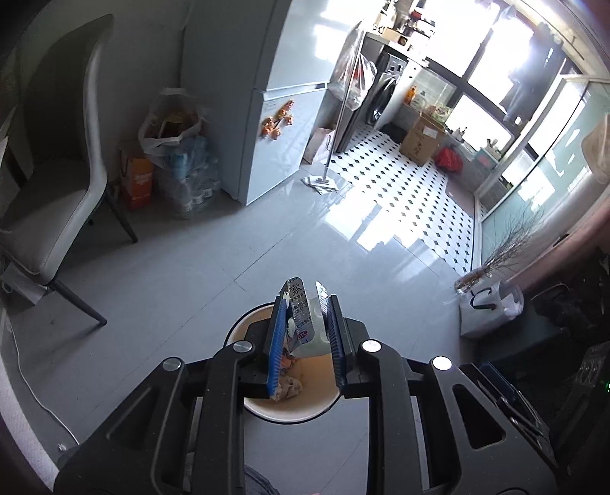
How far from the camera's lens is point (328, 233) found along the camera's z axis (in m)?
1.165

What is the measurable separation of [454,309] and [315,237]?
921 mm

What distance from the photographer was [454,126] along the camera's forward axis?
2.031 metres

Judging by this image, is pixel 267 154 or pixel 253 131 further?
pixel 267 154

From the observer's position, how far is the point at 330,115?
128.7 centimetres

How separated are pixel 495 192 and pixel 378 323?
2390 mm

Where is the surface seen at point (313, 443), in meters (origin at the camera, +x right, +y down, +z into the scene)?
(0.034, 0.704, 0.603)

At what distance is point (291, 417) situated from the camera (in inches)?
13.61

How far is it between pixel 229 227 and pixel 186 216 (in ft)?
0.686

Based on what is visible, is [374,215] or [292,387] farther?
[374,215]

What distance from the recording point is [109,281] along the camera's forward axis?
0.691 meters

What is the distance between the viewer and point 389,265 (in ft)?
3.833

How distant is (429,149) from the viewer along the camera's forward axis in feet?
6.160

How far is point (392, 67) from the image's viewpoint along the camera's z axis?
1122 millimetres

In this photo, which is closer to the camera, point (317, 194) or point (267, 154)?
point (267, 154)

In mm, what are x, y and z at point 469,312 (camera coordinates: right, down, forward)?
(914, 375, 1027)

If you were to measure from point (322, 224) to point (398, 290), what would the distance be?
518 mm

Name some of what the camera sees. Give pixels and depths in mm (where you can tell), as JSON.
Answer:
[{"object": "white bag", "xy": [487, 308], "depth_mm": 875}, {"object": "grey chair", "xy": [57, 190]}, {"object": "round bin", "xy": [289, 409], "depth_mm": 410}]
